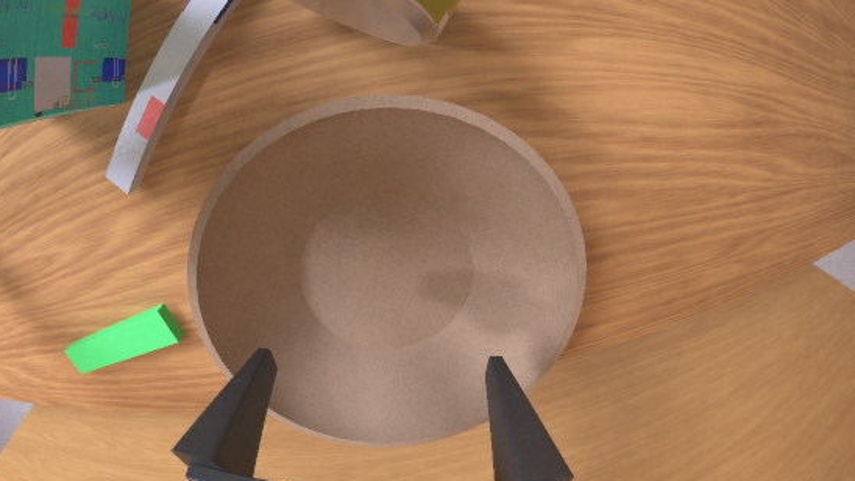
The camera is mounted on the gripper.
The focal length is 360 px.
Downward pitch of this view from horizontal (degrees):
67
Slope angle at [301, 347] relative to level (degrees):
34
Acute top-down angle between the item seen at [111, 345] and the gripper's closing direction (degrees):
18
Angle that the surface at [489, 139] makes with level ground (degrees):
63
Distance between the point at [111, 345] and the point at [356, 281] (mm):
199
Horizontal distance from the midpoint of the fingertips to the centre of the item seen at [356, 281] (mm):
7
